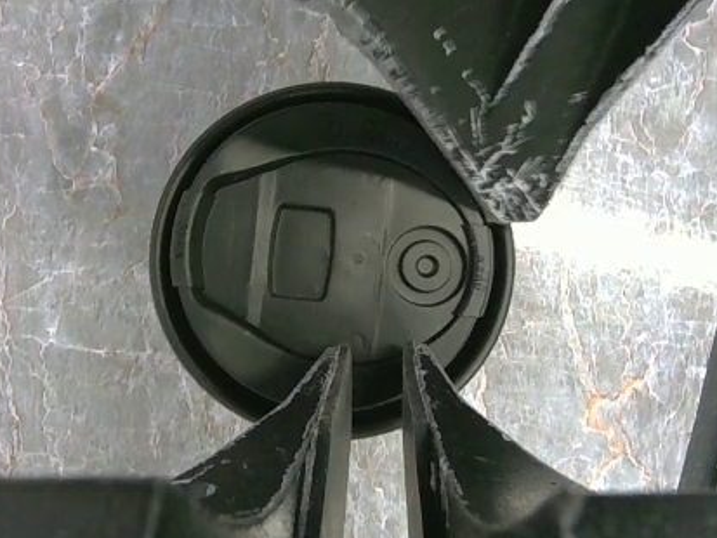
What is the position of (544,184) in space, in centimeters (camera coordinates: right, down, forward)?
(3.9, -1.8, 14.1)

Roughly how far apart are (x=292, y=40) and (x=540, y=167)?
15.7cm

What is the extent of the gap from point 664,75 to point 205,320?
0.21 m

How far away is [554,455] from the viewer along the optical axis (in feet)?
0.84

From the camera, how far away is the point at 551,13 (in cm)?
11.1

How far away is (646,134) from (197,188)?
0.607ft

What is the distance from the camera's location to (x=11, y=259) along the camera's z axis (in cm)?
26.2

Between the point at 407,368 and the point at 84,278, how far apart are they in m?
0.17

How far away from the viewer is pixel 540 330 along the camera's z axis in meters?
0.26

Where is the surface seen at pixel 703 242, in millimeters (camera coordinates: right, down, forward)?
(134, -10, 258)

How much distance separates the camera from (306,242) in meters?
0.15

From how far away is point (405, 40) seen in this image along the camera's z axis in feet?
0.35

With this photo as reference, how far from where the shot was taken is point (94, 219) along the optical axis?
26.2cm

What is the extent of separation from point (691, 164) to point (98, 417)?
24.8cm

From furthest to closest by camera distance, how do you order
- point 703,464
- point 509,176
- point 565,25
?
point 703,464 → point 509,176 → point 565,25

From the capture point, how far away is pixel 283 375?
157mm

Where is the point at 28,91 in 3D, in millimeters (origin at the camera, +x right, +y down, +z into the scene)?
(-127, -68, 265)

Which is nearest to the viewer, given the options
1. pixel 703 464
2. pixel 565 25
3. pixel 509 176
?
pixel 565 25

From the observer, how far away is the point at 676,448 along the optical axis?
25.4cm

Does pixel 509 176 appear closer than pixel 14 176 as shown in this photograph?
Yes

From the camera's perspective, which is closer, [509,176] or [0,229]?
[509,176]

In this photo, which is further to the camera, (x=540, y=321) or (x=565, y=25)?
(x=540, y=321)

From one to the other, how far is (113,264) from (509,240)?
16.4cm
